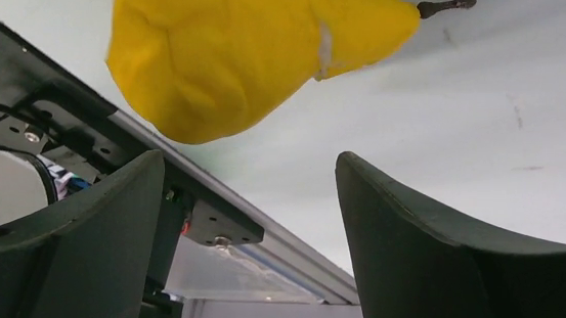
**you're the gripper. is the lumpy yellow fruit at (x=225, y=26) less than 11cm from your fingertips?**
yep

